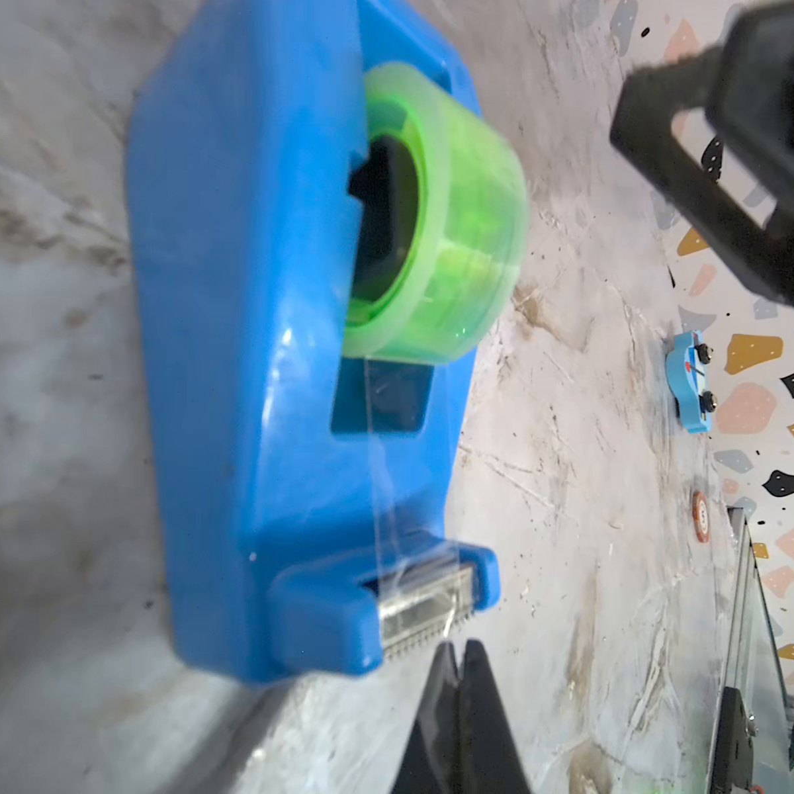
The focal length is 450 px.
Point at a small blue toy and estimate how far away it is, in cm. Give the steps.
Location: (690, 356)
Edge pixels: (686, 333), (695, 433)
Apparent span = sqrt((695 - 686)^2 + (433 - 333)^2) = 100 px
Real span ≈ 7.7 cm
Depth = focal length * real span / apparent span = 450 * 7.7 / 100 = 34.6 cm
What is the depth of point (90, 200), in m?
0.08
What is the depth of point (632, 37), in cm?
41.6
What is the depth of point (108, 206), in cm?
8.2
